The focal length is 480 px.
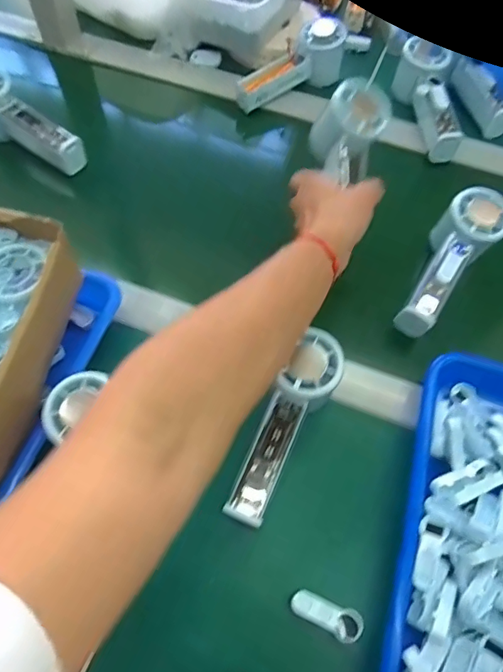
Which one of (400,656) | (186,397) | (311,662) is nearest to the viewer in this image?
(186,397)

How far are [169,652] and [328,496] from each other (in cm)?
16.6

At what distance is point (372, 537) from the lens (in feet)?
1.23

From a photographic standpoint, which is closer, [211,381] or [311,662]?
[211,381]

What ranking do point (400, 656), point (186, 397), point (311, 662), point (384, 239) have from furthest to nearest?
point (384, 239)
point (311, 662)
point (400, 656)
point (186, 397)

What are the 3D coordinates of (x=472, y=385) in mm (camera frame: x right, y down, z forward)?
(192, 43, 411)

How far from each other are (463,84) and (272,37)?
0.800 ft

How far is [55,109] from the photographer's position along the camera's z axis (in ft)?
2.41

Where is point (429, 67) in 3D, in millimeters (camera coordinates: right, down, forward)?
(205, -307, 553)

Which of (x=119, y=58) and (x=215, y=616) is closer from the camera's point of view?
(x=215, y=616)

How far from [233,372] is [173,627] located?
0.22 m

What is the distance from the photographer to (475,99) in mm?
573

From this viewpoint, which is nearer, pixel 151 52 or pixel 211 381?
pixel 211 381

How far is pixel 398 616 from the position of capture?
1.034 ft

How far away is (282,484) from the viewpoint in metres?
0.40

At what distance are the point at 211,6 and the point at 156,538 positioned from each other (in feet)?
1.93

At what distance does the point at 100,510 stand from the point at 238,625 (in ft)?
0.76

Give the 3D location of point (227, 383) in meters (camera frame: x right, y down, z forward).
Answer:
(-0.013, 0.026, 0.259)

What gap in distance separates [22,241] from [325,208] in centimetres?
25.4

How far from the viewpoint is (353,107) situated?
0.44m

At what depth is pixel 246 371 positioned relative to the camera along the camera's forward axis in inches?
10.51

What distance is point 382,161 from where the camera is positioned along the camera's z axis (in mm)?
568

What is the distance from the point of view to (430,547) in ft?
1.13
